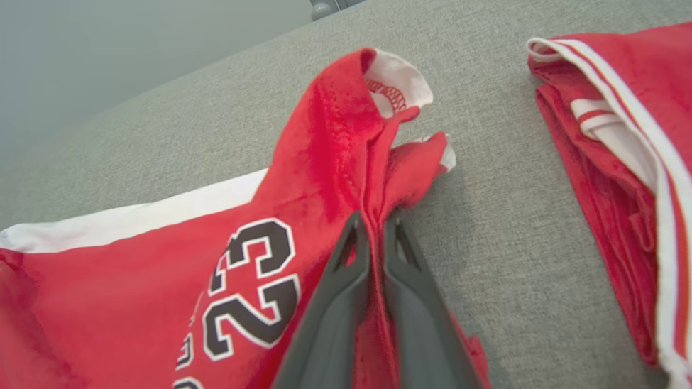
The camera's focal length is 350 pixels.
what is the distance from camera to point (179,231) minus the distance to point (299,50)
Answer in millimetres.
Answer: -93 mm
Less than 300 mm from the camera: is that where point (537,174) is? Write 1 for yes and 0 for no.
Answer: 1
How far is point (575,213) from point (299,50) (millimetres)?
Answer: 238 mm
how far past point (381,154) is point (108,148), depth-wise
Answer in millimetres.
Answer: 208 mm
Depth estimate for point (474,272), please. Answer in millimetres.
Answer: 138 mm
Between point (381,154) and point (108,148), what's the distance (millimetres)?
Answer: 307 mm
